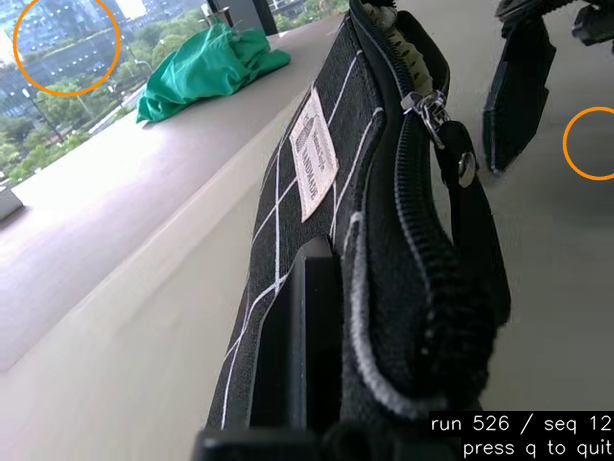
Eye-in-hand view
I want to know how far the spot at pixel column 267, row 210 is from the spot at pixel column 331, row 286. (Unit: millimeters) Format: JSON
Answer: {"answer_mm": 96}
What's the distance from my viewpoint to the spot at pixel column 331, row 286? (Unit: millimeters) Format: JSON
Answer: {"answer_mm": 81}
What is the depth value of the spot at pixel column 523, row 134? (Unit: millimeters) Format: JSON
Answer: {"answer_mm": 153}
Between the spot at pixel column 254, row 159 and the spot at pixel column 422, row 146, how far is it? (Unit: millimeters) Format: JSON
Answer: {"answer_mm": 208}
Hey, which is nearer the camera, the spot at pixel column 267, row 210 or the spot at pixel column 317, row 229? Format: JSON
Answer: {"answer": "spot at pixel column 317, row 229"}
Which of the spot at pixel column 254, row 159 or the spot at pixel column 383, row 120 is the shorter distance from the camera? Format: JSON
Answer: {"answer": "spot at pixel column 383, row 120"}
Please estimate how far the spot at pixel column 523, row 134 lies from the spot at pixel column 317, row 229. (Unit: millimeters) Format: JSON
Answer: {"answer_mm": 99}
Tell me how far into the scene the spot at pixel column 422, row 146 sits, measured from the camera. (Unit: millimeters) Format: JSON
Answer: {"answer_mm": 89}
